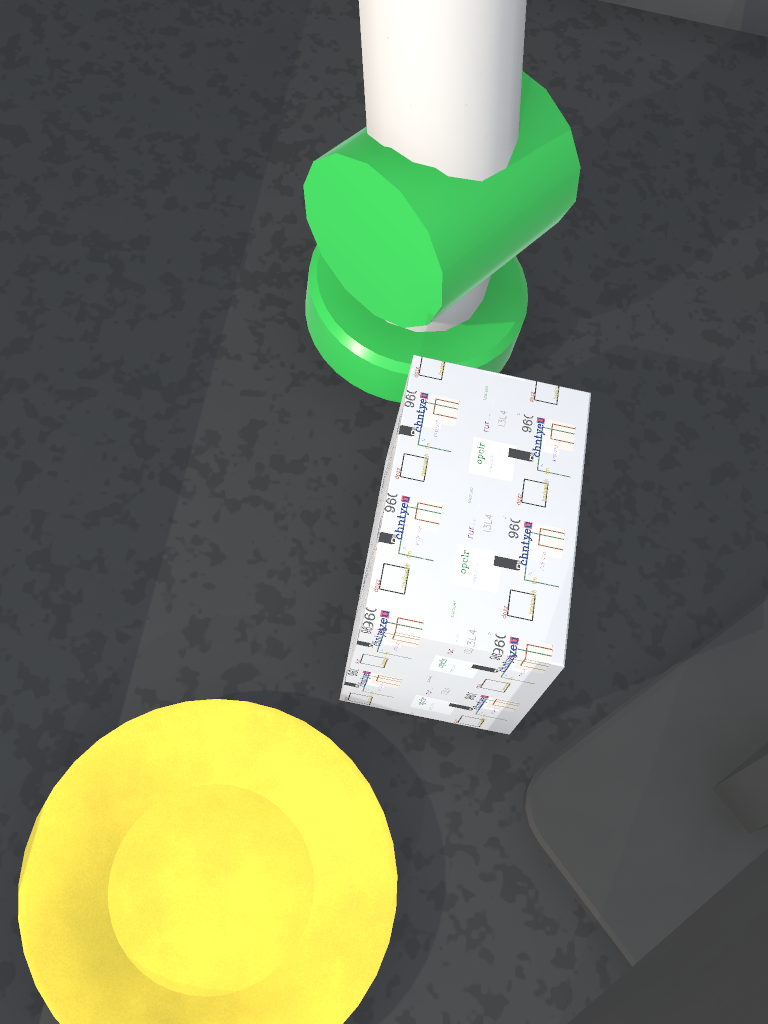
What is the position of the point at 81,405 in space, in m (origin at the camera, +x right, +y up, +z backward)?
(-0.156, 0.055, -0.587)

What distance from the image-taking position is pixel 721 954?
12.96 inches

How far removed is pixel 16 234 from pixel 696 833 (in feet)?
1.544

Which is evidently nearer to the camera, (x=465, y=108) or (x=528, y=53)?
(x=465, y=108)

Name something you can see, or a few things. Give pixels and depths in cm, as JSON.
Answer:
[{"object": "box", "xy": [471, 548], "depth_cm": 46.8}]

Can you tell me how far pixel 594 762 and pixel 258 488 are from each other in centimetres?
21.2

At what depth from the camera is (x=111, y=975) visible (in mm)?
461

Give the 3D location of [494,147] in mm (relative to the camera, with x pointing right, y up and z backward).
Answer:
(48, 160, -499)

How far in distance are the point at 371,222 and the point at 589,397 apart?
127mm

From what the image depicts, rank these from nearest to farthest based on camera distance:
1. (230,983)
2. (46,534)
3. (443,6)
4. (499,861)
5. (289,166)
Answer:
(443,6)
(230,983)
(499,861)
(46,534)
(289,166)

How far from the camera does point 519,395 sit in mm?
506

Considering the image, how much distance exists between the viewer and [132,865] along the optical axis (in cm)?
48.5

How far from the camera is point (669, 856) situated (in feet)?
1.676

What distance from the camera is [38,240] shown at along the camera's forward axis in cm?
63.1

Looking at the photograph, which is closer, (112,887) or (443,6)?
(443,6)

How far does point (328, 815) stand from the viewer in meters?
0.499

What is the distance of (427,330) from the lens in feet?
1.944

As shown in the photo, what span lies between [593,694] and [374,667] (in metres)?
0.126
